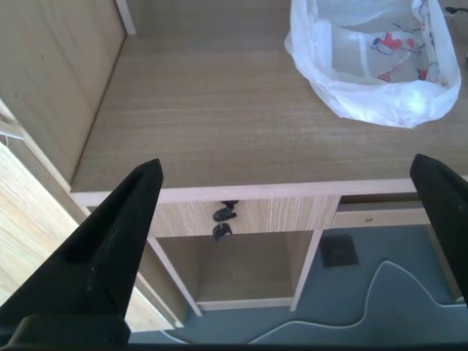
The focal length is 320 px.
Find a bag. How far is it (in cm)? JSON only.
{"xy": [373, 58], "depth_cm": 49.2}
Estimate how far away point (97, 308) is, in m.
0.08
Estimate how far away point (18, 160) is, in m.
0.29
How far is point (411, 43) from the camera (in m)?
0.50
